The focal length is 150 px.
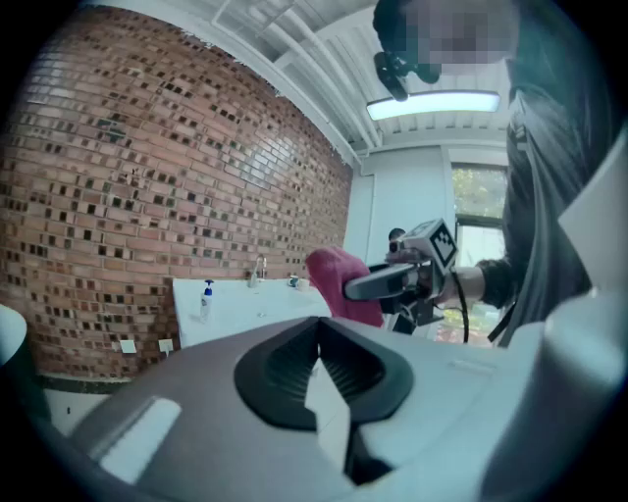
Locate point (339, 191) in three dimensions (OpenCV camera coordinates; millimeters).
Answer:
(330, -746, 1904)

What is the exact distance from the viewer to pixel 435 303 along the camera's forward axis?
19.5 cm

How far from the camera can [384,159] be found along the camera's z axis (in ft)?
6.208

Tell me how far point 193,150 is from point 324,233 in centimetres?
143.6

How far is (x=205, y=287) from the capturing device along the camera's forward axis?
732 mm

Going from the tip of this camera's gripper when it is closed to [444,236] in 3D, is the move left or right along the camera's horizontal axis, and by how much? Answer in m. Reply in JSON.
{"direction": "right", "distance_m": 0.184}

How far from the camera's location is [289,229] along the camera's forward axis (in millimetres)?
1310

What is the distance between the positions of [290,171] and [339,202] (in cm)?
89.1

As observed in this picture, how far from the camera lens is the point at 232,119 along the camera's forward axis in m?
0.744

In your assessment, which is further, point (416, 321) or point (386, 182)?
point (386, 182)

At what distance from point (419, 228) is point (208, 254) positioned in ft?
3.319

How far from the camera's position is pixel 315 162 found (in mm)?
1472

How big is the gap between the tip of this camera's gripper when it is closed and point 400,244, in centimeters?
18.8

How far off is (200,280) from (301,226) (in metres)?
0.963

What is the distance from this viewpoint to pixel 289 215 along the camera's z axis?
1292 mm

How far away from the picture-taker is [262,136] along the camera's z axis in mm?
958

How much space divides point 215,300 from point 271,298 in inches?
14.67

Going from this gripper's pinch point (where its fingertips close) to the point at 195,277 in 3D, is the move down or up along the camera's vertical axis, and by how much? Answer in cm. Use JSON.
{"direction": "down", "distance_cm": 13.4}

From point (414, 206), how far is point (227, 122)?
207.1 centimetres

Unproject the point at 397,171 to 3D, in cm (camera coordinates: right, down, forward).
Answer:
(115.9, -105.9, 176.7)

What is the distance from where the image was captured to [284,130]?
1.098 m

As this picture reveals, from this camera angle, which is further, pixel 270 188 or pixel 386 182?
pixel 386 182

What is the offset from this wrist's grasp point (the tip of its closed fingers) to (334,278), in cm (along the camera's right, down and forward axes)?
(1.6, -1.4, 6.7)

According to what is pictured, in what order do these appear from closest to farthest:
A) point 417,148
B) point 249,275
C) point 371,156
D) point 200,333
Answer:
point 200,333 < point 249,275 < point 417,148 < point 371,156

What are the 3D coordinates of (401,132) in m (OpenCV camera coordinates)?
(1.267, -1.662, 1.642)

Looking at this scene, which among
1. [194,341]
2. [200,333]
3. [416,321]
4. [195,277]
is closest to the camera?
[416,321]

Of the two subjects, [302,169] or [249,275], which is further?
[302,169]
